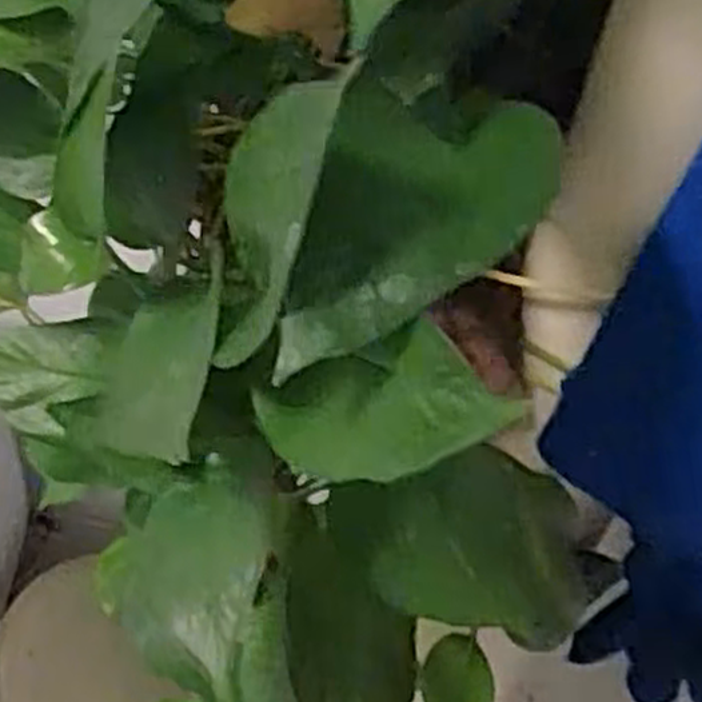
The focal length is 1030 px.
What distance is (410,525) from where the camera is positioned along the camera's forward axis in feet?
1.23

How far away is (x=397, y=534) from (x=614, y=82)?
0.553ft

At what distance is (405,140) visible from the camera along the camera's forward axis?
28.5 cm

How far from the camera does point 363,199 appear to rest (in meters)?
0.27

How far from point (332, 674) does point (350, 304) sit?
0.23 meters

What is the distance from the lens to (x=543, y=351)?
0.42 metres

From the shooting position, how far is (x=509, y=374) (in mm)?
427

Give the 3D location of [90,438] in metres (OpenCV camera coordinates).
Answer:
(-0.110, 0.037, 0.431)

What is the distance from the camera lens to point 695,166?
0.32m

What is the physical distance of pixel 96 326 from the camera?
467mm

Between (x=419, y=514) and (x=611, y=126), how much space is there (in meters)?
0.14

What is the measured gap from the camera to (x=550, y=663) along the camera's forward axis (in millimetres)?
590

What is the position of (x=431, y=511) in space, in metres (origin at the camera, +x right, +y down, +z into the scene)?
(0.026, 0.054, 0.372)

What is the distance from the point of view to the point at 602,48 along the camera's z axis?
13.59 inches

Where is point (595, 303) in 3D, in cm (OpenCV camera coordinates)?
(8.3, -1.8, 37.7)
